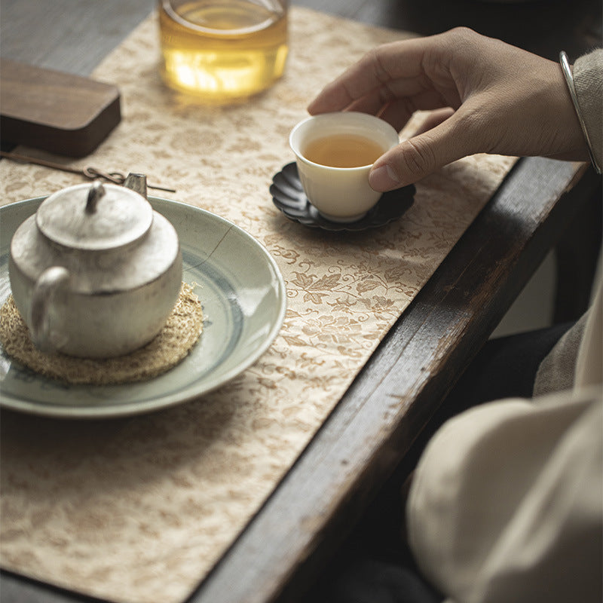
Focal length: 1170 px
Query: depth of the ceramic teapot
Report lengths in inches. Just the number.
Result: 23.4
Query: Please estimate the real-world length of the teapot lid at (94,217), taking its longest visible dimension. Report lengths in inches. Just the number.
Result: 2.4
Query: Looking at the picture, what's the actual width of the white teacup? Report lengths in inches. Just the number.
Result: 2.6
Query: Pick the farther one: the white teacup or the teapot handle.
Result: white teacup
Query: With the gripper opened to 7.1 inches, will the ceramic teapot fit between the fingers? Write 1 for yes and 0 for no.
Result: 1
